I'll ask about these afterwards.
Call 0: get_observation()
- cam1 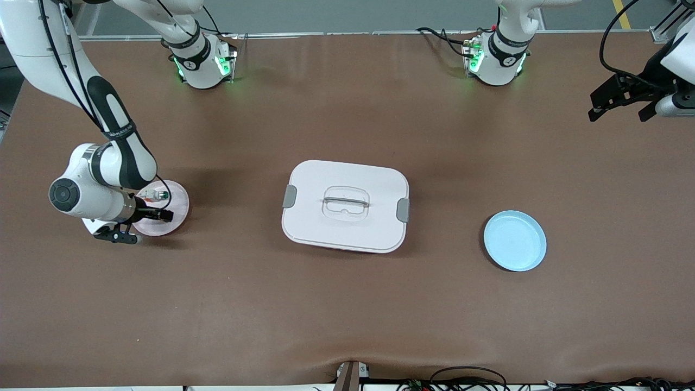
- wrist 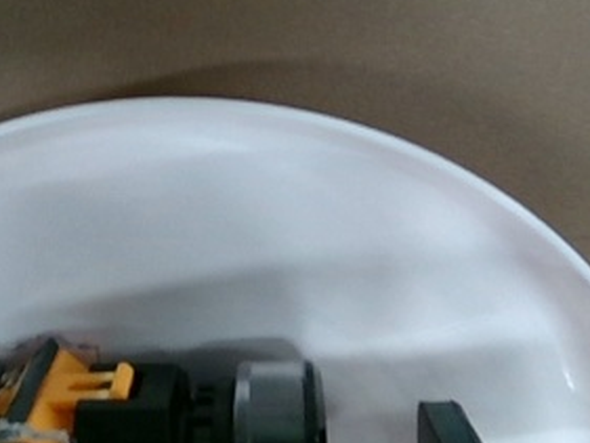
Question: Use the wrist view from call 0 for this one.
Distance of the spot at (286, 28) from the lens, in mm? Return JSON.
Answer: {"answer_mm": 141}

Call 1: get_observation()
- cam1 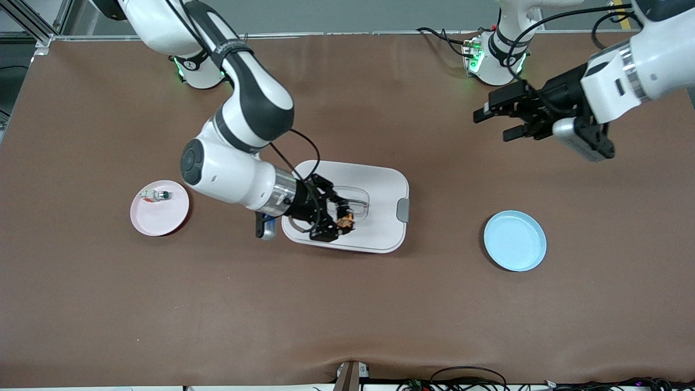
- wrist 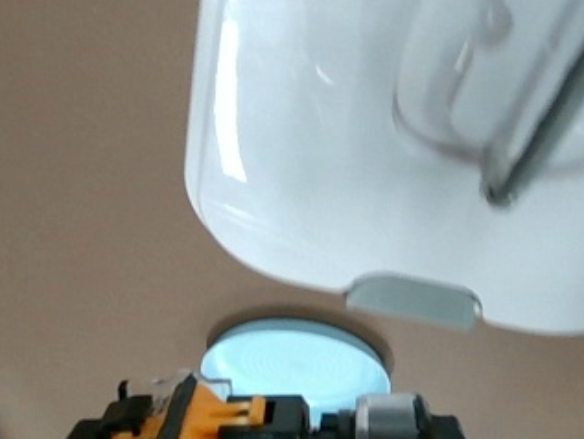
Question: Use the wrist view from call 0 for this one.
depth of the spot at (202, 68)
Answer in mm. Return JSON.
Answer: {"answer_mm": 143}

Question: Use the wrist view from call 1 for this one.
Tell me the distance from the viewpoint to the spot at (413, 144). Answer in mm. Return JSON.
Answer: {"answer_mm": 273}

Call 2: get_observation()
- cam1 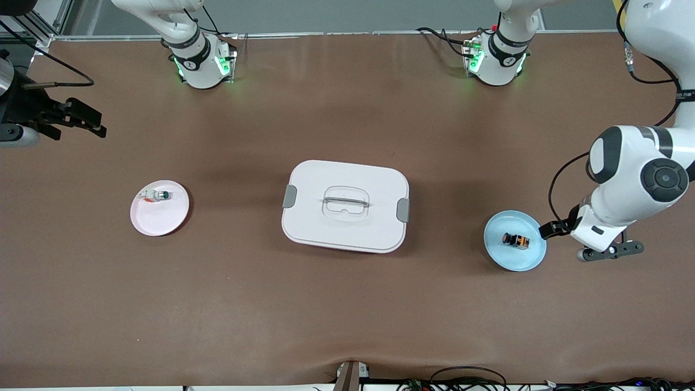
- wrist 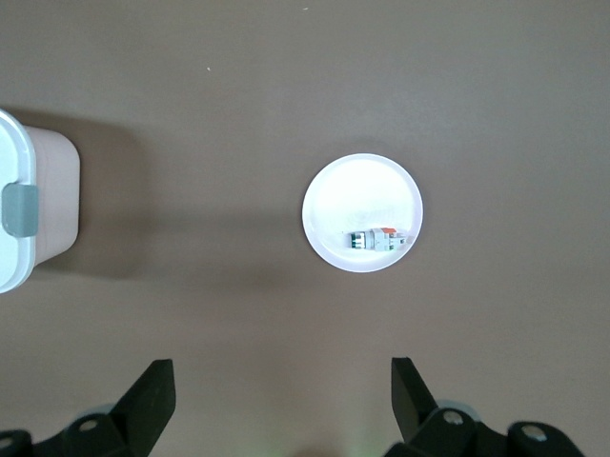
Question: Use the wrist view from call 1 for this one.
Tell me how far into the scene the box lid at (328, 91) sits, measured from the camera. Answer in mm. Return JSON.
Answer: {"answer_mm": 259}

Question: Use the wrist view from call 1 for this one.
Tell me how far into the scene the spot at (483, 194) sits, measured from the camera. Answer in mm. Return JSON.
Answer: {"answer_mm": 284}

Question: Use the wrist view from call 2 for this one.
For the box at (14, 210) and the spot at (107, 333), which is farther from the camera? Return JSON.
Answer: {"answer": "spot at (107, 333)"}

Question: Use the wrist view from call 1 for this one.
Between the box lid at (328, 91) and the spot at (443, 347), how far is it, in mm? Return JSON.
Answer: {"answer_mm": 442}

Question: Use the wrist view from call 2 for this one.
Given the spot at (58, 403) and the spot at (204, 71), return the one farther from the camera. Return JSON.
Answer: {"answer": "spot at (58, 403)"}

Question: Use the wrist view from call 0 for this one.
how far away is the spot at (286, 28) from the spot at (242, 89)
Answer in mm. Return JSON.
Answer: {"answer_mm": 14}

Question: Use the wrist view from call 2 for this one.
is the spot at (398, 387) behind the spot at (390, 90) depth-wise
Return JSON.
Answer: {"answer": false}

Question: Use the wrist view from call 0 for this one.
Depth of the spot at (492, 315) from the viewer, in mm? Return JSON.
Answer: {"answer_mm": 161}

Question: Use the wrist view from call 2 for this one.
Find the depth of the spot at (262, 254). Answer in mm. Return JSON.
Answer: {"answer_mm": 605}

